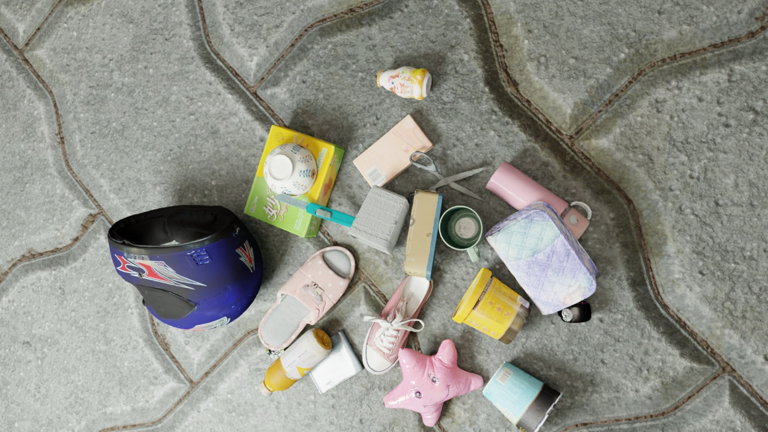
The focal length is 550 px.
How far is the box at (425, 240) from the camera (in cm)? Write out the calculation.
Edges: (428, 191), (416, 276)
Actual size across the line of sight ≈ 17.0 cm
Size in the image = √((428 - 416)² + (276 - 191)²) = 86 px
Depth = focal length × actual size / size in the image = 550 × 17.0 / 86 = 108.7 cm
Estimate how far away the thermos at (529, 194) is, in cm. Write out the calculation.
Edges: (491, 175), (588, 227)
Actual size across the line of sight ≈ 21.0 cm
Size in the image = √((588 - 491)² + (227 - 175)²) = 110 px
Depth = focal length × actual size / size in the image = 550 × 21.0 / 110 = 105.0 cm
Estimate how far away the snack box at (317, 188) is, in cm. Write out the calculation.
Edges: (310, 136), (279, 228)
Actual size across the line of sight ≈ 21.3 cm
Size in the image = √((310 - 279)² + (228 - 136)²) = 97 px
Depth = focal length × actual size / size in the image = 550 × 21.3 / 97 = 120.8 cm
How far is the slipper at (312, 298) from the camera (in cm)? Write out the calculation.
Edges: (350, 251), (262, 344)
Actual size across the line of sight ≈ 27.4 cm
Size in the image = √((350 - 262)² + (344 - 251)²) = 128 px
Depth = focal length × actual size / size in the image = 550 × 27.4 / 128 = 117.7 cm
